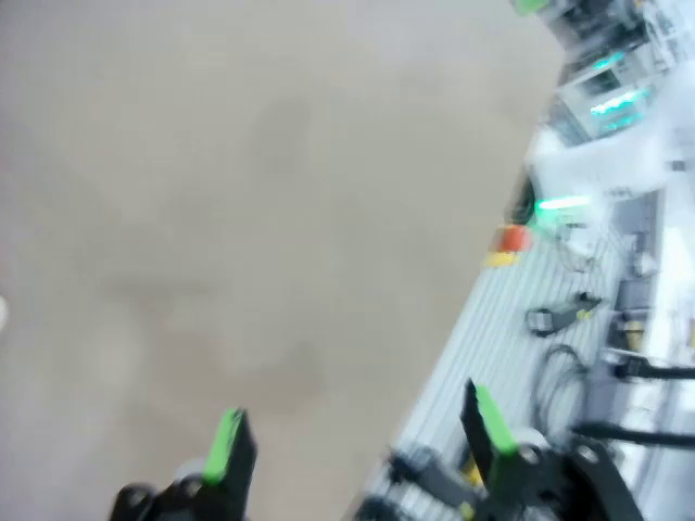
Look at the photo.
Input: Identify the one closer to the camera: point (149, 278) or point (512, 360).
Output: Point (149, 278)
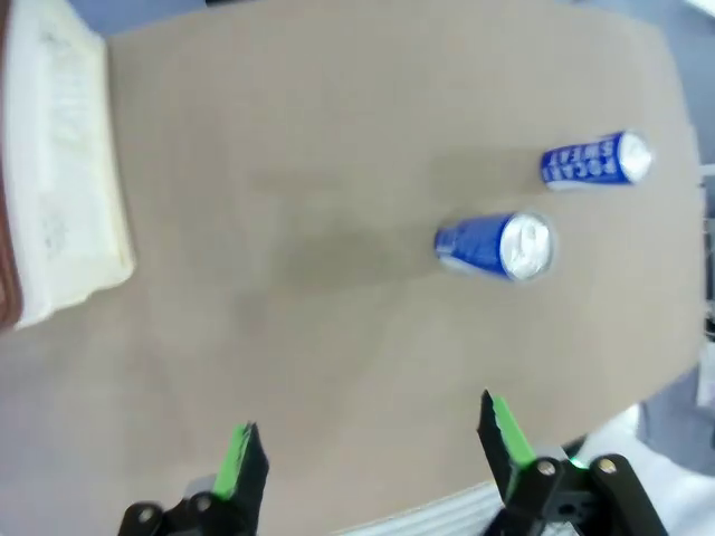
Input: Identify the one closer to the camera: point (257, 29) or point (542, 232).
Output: Point (542, 232)
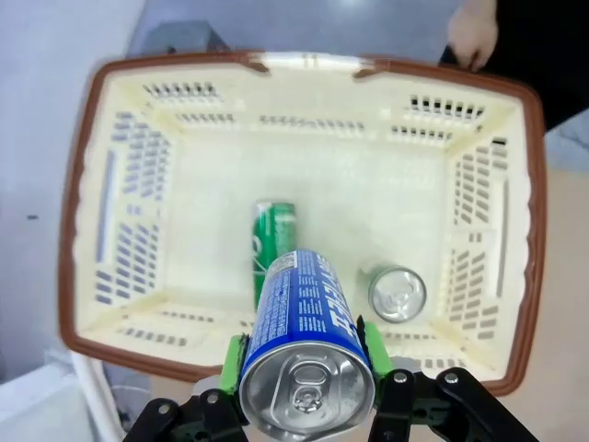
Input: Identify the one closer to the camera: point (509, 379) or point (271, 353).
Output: Point (271, 353)
